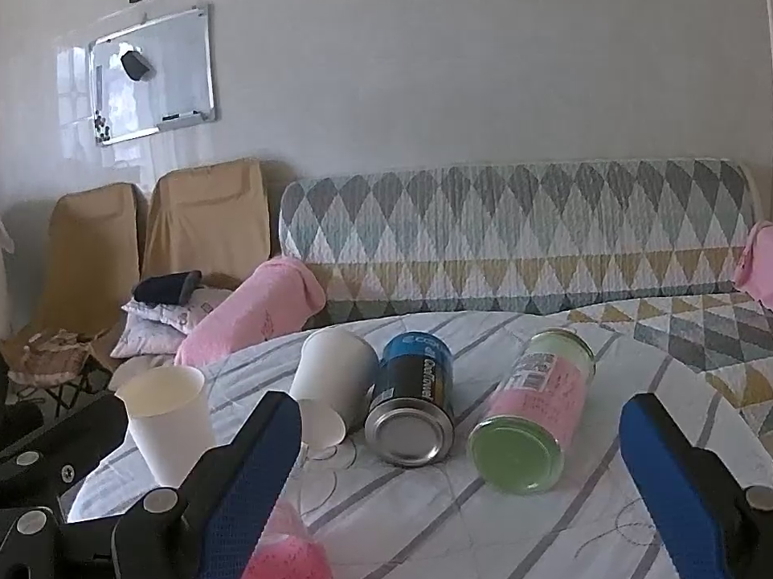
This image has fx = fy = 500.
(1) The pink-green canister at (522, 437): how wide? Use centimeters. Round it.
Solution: 6 cm
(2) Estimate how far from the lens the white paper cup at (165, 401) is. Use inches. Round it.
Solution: 11 in
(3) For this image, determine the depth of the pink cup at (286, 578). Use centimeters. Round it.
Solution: 21 cm
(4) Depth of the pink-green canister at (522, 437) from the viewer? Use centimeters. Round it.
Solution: 29 cm
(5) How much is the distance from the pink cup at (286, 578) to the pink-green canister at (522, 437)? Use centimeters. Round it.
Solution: 16 cm
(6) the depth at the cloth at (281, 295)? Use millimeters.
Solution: 1237 mm
